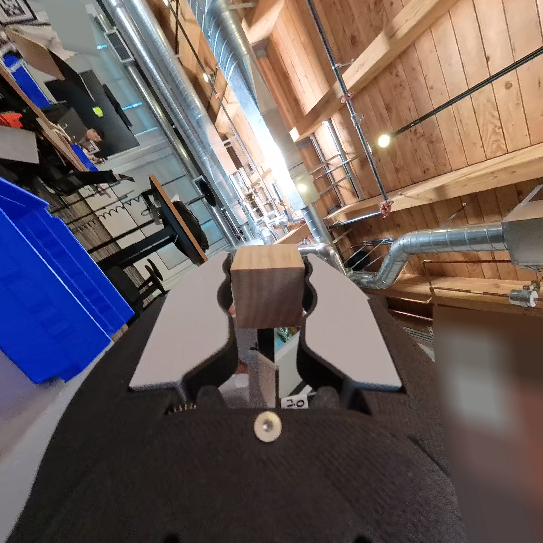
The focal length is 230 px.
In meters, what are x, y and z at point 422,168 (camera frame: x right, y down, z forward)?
(1.554, -1.052, 2.337)

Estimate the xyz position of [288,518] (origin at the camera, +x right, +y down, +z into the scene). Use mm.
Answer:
(3, 42, 38)

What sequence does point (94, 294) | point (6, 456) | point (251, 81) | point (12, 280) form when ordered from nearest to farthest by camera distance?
point (6, 456) < point (12, 280) < point (94, 294) < point (251, 81)

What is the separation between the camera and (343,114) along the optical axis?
8.803 feet

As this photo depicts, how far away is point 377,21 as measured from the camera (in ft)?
6.496

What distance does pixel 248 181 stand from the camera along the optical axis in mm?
4710

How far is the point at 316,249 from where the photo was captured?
9.494ft

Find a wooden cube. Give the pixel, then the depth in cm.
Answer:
(268,293), 12.2 cm

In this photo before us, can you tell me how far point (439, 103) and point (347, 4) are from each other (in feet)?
4.115

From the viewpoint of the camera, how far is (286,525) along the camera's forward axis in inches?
1.49

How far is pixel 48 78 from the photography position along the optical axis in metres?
4.644

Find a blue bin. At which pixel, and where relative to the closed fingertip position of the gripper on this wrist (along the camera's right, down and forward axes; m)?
(50,293), offset (-0.287, 0.039, 0.153)

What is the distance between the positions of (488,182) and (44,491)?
95.35 inches

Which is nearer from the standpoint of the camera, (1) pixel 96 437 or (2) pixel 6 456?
(1) pixel 96 437

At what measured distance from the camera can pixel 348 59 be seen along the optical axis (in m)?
2.322

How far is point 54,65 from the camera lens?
69.98 inches

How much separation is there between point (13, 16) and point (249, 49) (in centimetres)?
218.0

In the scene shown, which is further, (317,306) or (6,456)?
(6,456)

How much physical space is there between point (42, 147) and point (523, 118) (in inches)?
173.51
